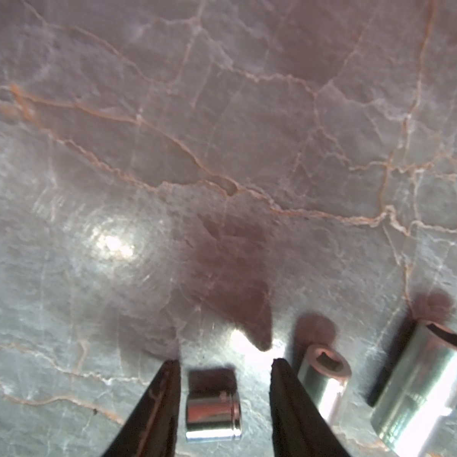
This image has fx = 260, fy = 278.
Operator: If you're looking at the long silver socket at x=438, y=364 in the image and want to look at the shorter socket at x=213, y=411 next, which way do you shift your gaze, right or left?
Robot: Left
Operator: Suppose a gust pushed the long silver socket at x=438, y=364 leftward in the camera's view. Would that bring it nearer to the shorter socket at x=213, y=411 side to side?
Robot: Yes
